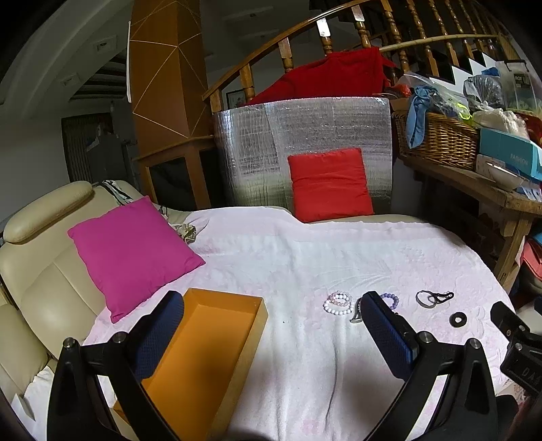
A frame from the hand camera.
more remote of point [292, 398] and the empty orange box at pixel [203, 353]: empty orange box at pixel [203, 353]
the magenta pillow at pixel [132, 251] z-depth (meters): 0.564
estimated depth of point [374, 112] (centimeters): 88.6
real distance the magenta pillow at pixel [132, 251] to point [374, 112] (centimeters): 126.7
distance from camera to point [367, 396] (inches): 9.4
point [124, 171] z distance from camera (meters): 3.644
